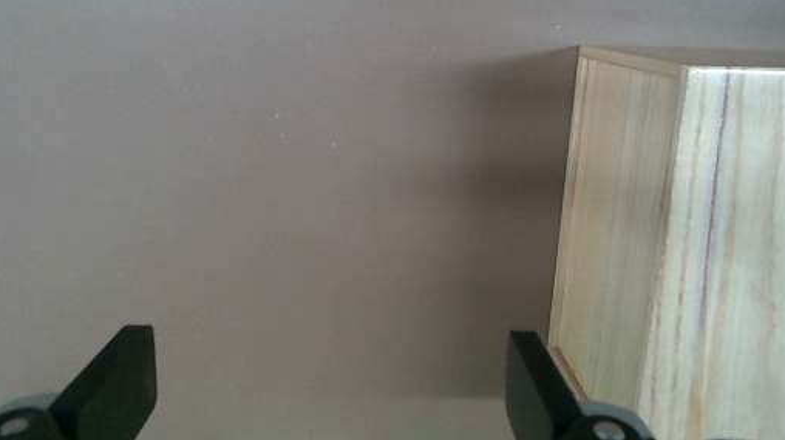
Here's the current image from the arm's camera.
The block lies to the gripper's right.
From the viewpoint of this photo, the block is 445mm away.
